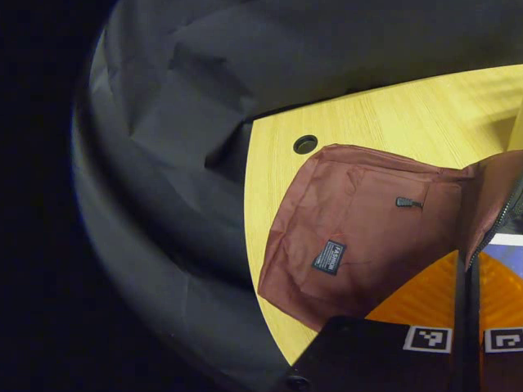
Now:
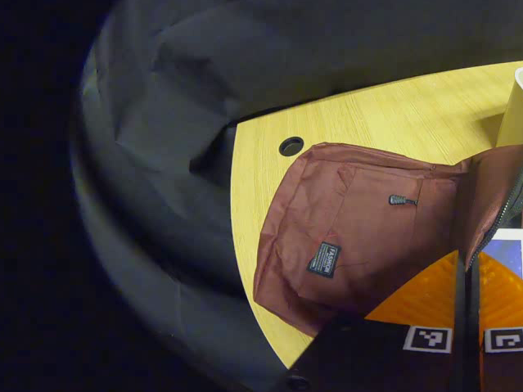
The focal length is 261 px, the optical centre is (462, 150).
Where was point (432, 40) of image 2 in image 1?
[446, 42]
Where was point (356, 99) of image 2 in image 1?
[370, 99]
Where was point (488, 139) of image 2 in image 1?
[500, 143]
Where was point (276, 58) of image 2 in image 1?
[290, 58]
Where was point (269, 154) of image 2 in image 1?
[283, 151]
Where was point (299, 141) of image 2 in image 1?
[313, 139]
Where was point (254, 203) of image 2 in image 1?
[266, 199]
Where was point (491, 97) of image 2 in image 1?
[505, 100]
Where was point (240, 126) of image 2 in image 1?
[256, 123]
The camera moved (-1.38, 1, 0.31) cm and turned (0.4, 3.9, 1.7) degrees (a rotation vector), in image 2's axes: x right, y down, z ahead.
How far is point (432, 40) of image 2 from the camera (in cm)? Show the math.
Same point in image 1: (446, 42)
Lens distortion: too large to triangulate
Estimated depth ≈ 56.5 cm
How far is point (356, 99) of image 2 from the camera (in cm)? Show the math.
Same point in image 1: (370, 99)
Lens distortion: too large to triangulate
Estimated depth ≈ 60.5 cm
